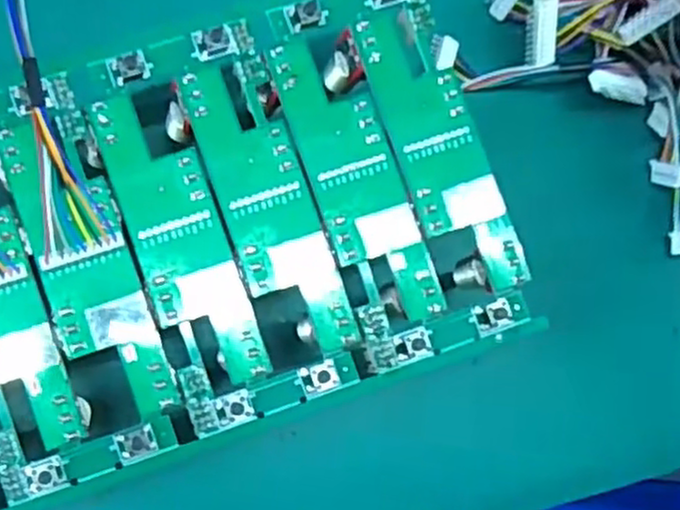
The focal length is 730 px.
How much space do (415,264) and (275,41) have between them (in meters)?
0.071

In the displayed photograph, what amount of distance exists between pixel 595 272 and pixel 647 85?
2.44 inches

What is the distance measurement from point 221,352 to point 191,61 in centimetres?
7.8

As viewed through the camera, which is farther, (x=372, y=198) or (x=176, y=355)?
(x=372, y=198)

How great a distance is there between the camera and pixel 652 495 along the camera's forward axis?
89.8 cm

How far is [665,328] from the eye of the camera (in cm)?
27.9

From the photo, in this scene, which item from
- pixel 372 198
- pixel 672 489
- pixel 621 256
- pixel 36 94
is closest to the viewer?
pixel 36 94

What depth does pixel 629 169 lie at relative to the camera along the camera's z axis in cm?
28.2

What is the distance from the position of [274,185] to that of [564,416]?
0.423 ft

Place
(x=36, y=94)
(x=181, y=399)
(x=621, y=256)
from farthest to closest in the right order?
1. (x=621, y=256)
2. (x=181, y=399)
3. (x=36, y=94)

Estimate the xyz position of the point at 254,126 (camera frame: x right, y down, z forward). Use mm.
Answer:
(-24, -34, 200)

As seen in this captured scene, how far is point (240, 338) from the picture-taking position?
7.44 inches

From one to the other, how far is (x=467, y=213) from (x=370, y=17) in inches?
2.36

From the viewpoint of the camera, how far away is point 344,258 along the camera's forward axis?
0.201 meters

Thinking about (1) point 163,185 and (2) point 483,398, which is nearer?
(1) point 163,185

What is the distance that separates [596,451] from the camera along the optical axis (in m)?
0.263

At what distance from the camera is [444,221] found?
21.2 cm

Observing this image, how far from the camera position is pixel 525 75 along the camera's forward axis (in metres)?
0.268

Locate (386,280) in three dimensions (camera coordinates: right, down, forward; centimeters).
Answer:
(1.1, 0.7, 20.5)

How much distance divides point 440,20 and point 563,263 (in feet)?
0.299

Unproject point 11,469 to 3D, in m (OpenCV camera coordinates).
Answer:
(-0.080, 0.052, 0.161)

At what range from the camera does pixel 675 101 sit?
278mm

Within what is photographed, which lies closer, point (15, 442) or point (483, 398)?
point (15, 442)
